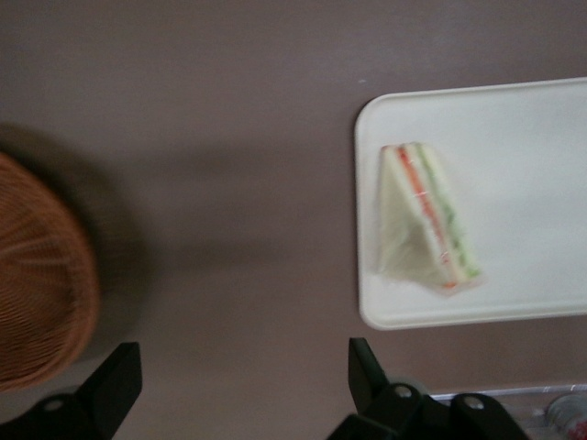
How far off is pixel (236, 262) from whoever took this picture? Answer in centimetres. Roughly is fine.
approx. 41 cm
Camera distance of pixel (462, 351)? Answer in centimetres. Roughly is fine.
approx. 45 cm
Camera-to-pixel (395, 365) range? Answer in centimetres. Roughly is fine.
approx. 46 cm
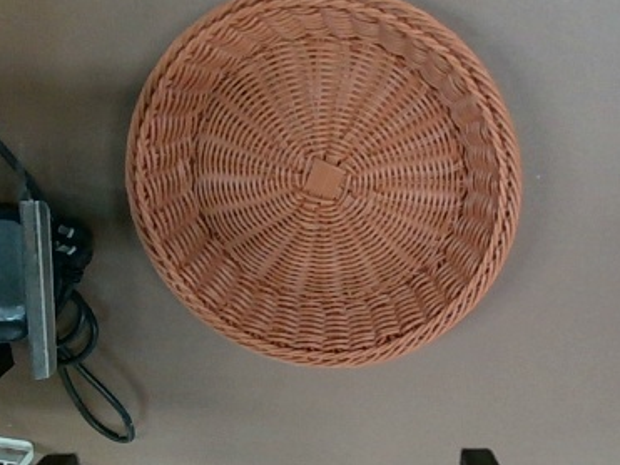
How far off is pixel (331, 59) from whoever took this picture? Answer in centimetres. Roughly is fine.
approx. 48 cm
Camera distance of pixel (574, 24)? Answer in centimetres. Roughly is fine.
approx. 46 cm
Camera-to-pixel (555, 291) range? Answer in centimetres. Roughly is fine.
approx. 53 cm
